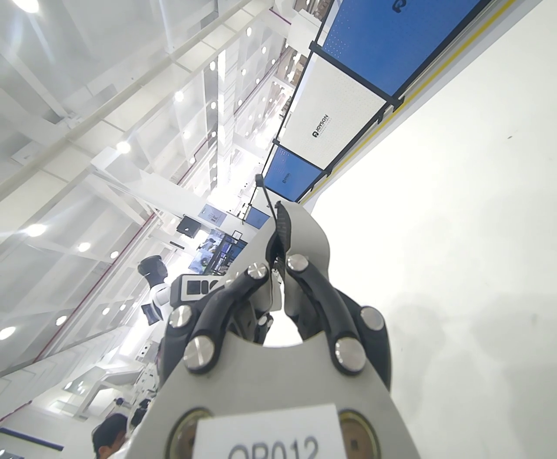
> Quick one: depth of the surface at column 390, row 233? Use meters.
Around 0.294 meters.
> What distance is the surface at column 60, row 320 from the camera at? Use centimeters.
Estimated at 467.5 centimeters.
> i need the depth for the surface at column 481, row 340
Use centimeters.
Estimated at 14.3 centimeters.
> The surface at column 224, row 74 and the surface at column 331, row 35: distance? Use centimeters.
About 506.1 centimeters, straight-line.
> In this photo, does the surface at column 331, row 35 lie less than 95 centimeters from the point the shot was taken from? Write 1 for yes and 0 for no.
0
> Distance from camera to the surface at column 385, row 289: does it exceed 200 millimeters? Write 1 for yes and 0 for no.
1
